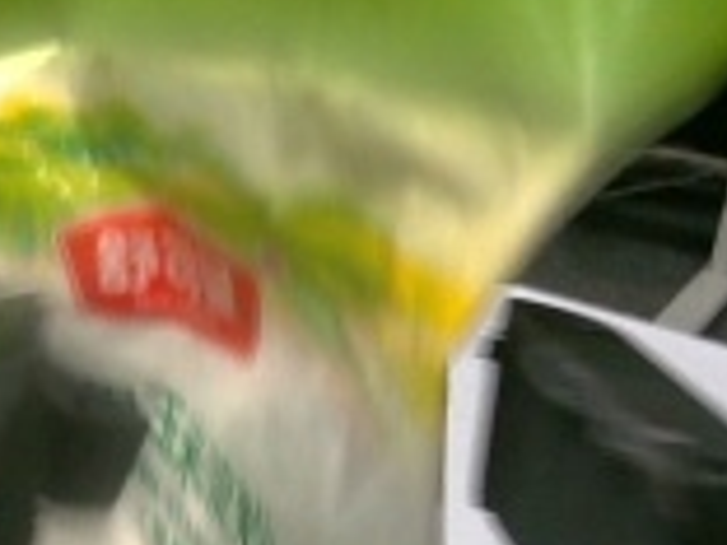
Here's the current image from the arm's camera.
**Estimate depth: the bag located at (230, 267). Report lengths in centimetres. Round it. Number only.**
14

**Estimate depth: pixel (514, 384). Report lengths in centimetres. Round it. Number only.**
10

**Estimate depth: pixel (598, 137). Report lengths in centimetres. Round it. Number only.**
10

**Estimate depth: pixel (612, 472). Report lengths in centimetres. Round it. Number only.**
8

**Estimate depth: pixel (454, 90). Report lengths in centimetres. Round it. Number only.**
10

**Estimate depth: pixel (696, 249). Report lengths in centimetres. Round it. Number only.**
203

